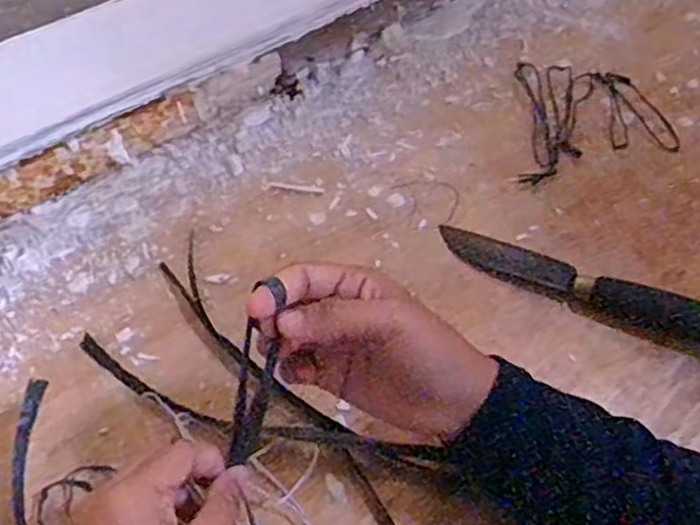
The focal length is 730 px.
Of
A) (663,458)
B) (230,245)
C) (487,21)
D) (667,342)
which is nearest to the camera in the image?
(663,458)

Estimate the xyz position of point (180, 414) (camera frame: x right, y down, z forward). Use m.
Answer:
(-0.105, 0.094, 0.459)

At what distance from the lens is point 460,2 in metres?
0.716

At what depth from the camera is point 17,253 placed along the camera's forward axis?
0.537 metres

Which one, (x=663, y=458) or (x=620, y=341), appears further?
(x=620, y=341)

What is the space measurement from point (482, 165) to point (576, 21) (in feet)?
0.747

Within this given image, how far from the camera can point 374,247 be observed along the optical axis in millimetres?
547

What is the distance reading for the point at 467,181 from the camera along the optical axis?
0.589 meters

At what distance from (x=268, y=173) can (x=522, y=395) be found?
283 millimetres

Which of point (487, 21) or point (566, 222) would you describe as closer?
point (566, 222)

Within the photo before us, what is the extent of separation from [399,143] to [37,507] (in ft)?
1.228

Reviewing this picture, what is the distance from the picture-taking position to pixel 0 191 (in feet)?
1.744

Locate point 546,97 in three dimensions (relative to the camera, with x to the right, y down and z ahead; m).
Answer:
(0.176, -0.148, 0.645)

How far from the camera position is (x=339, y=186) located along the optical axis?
0.583 metres

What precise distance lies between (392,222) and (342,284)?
0.667ft

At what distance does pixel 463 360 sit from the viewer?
35.9 cm

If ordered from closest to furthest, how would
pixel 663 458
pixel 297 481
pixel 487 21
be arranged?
pixel 663 458, pixel 297 481, pixel 487 21

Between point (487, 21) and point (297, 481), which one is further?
point (487, 21)

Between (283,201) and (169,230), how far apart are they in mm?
88

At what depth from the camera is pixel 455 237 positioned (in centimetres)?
55.5

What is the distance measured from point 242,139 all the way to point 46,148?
150 mm

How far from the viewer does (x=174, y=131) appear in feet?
1.960

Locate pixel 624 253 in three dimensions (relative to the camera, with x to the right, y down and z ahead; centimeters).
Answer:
(21.0, -0.7, 54.8)
